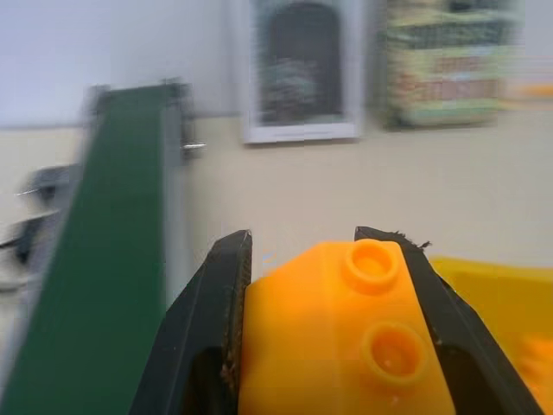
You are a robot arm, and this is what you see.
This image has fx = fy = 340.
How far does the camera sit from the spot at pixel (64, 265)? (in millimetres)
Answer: about 232 mm
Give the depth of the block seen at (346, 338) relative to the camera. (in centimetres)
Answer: about 6.1 cm
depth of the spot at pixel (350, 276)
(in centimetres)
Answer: about 6.8 cm
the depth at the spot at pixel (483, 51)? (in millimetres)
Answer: about 510 mm
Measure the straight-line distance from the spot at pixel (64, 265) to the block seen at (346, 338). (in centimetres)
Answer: about 23.3 cm
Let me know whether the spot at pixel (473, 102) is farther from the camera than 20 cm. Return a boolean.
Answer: true
